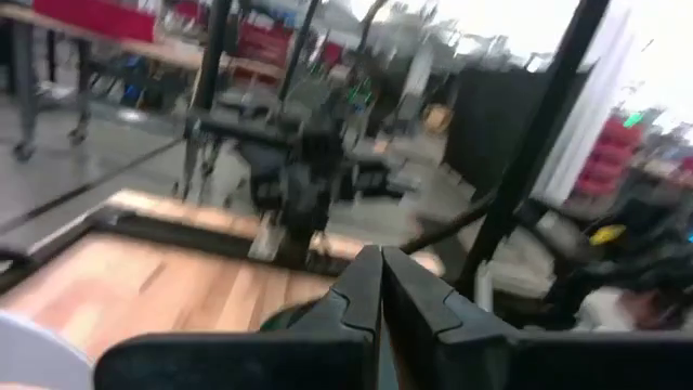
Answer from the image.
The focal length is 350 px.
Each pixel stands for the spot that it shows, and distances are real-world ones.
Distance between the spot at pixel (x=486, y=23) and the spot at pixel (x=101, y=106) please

371 cm

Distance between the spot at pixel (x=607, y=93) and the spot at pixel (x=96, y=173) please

419 cm

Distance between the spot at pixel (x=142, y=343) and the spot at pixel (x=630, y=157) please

429 cm

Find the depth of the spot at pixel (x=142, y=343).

3 cm

